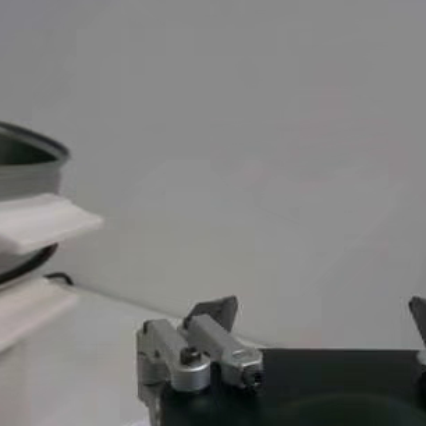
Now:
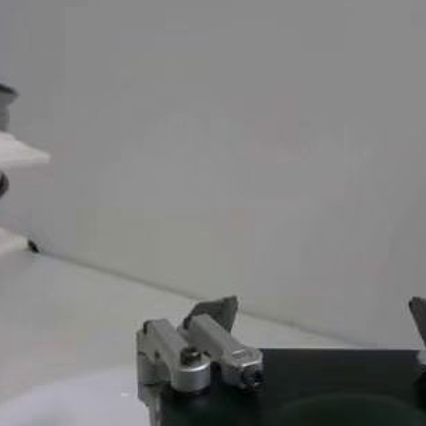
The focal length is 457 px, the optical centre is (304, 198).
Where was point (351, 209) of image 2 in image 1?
[380, 247]
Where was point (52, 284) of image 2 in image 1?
[88, 320]
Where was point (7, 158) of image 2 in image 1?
[68, 227]
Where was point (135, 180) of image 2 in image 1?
[168, 216]
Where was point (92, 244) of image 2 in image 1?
[125, 278]
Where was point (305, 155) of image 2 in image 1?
[334, 194]
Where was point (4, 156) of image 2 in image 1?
[65, 226]
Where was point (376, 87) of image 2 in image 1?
[405, 128]
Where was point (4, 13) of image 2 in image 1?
[45, 56]
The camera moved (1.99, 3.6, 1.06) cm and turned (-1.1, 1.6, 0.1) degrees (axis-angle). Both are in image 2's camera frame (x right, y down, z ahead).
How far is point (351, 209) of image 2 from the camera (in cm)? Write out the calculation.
Same point in image 1: (380, 247)
Lens distortion: small
Without the rotation = (380, 247) rotated by (1.1, -1.6, -0.1) degrees = (367, 238)
Parallax in y = 238 - 209 = 29 px
Pixels from centre = 238 - 198 = 40 px
Depth = (focal length * move down - pixels from centre * move ahead) / parallax = (457 * 3.6 - 40 * 1.06) / 29 = (1645.2 - 42.4) / 29 = 1602.8 / 29 = 55.3 cm
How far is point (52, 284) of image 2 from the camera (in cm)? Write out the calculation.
Same point in image 1: (88, 320)
Lens distortion: small
Without the rotation = (88, 320) rotated by (1.1, -1.6, -0.1) degrees = (74, 313)
Parallax in y = 313 - 284 = 29 px
Pixels from centre = 313 - 198 = 115 px
Depth = (focal length * move down - pixels from centre * move ahead) / parallax = (457 * 3.6 - 115 * 1.06) / 29 = (1645.2 - 121.9) / 29 = 1523.3 / 29 = 52.5 cm
